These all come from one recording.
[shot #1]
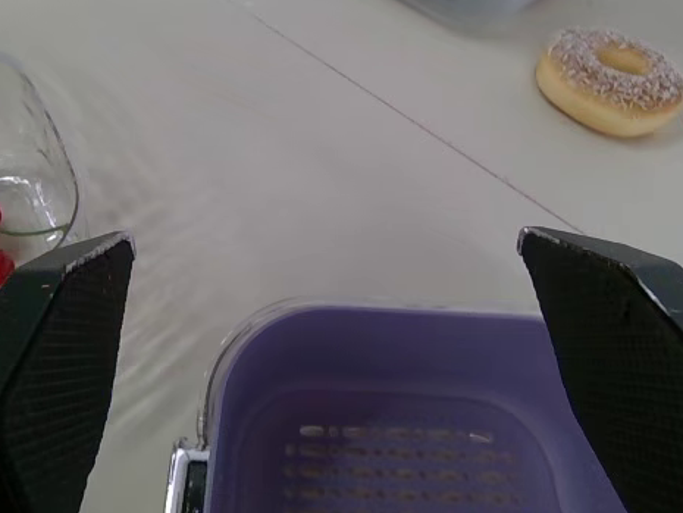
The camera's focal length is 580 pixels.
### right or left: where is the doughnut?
right

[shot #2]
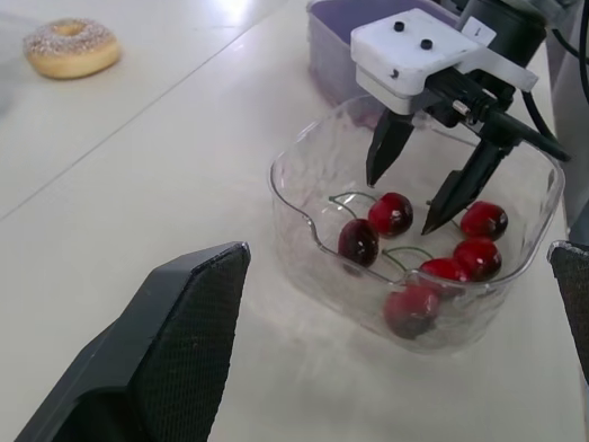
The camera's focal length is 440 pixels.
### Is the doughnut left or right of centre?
left

